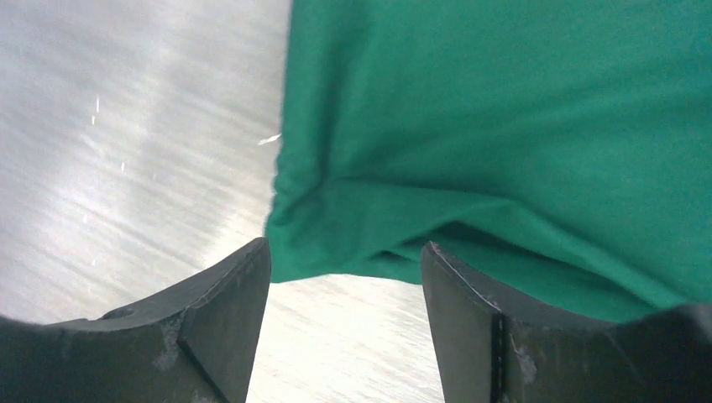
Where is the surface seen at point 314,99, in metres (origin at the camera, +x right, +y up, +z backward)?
(-0.026, 0.073, -0.249)

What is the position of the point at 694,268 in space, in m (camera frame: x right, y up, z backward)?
(0.212, -0.038, -0.222)

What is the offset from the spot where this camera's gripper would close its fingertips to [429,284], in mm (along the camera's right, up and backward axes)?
(32, -11, 14)

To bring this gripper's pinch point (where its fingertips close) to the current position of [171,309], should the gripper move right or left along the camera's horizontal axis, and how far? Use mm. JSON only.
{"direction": "left", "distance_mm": 36}

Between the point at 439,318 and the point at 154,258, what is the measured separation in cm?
33.1

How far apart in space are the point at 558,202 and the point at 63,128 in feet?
1.49

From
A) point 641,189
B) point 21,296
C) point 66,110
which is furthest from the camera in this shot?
point 21,296

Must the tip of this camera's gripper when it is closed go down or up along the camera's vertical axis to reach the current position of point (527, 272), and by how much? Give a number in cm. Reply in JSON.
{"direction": "down", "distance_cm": 2.6}

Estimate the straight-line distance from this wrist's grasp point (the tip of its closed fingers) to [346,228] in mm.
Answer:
105

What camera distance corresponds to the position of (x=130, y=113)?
352 millimetres

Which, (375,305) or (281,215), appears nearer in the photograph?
(281,215)

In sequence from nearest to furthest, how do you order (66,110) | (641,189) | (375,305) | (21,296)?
(641,189) < (375,305) < (66,110) < (21,296)

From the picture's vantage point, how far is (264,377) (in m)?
0.35

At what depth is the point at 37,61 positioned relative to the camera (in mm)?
365

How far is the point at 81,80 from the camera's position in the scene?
0.36 m

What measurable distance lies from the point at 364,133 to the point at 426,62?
0.212 feet

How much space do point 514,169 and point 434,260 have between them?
0.15 m

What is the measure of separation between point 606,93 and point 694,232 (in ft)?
0.33

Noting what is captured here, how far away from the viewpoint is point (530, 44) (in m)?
0.23

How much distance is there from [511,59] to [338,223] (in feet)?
0.52

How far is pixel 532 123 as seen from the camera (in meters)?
0.24

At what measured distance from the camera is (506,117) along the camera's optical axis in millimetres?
245

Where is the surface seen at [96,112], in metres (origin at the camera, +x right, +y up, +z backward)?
(-0.255, 0.094, -0.359)

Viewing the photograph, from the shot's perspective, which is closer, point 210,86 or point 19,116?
point 210,86

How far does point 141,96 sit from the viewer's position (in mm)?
349

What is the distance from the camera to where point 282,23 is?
1.047 ft
